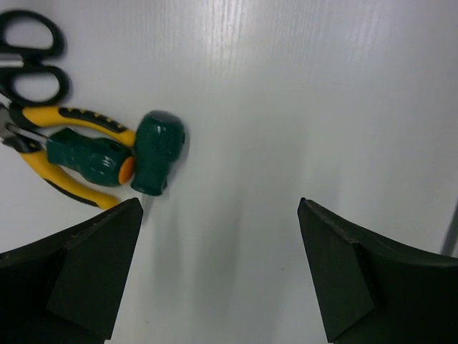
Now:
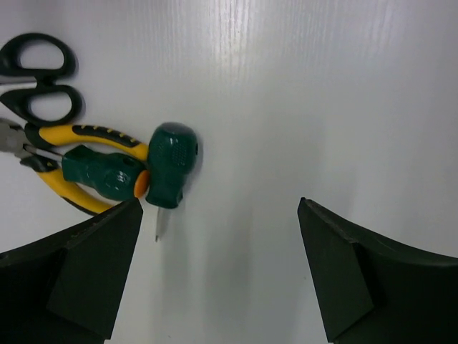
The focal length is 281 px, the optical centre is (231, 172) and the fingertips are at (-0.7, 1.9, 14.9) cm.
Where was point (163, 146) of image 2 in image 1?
[150, 134]
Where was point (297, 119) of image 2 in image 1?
[284, 115]
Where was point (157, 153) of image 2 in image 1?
[145, 140]
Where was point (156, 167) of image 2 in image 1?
[142, 154]
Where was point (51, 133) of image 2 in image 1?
[35, 114]
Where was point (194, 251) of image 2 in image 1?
[177, 239]
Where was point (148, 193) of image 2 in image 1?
[133, 179]
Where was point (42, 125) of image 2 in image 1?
[26, 105]
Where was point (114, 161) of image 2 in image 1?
[100, 146]
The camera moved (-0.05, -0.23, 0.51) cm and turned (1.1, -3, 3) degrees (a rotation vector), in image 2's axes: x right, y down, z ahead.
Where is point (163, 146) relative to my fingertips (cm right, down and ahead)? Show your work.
In image 1: (150, 134)
Lens distortion: small
Corrected for the turn = (150, 134) rotated by (-1.1, 3, -3) degrees = (164, 144)
Shift in y = 144 - 146 = -2 px, too small to triangulate
Depth by eye: about 18.1 cm
Right of the camera = (x - centre x) * depth / focal length = (163 - 231) * 18.1 / 281 = -4.4 cm
Down from the camera = (y - centre y) * depth / focal length = (146 - 172) * 18.1 / 281 = -1.7 cm
From the fingertips = (right, down, depth) - fingertips = (-4.4, -1.7, 18.1) - (-0.7, 1.9, 14.9) = (-3.7, -3.6, 3.2) cm
Between the fingers? no
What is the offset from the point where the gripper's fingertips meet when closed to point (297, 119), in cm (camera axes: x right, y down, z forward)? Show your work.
In image 1: (284, 115)
Lens distortion: small
Corrected for the turn = (284, 115) rotated by (-1.1, 3, -3) degrees = (296, 117)
Shift in y = 117 - 119 = -2 px, too small to triangulate
Depth by eye: about 19.4 cm
Right of the camera = (x - centre x) * depth / focal length = (297 - 231) * 19.4 / 281 = 4.6 cm
Down from the camera = (y - centre y) * depth / focal length = (119 - 172) * 19.4 / 281 = -3.7 cm
From the fingertips = (right, down, depth) - fingertips = (4.6, -3.7, 19.4) - (-0.7, 1.9, 14.9) = (5.3, -5.6, 4.5) cm
Between the fingers? no
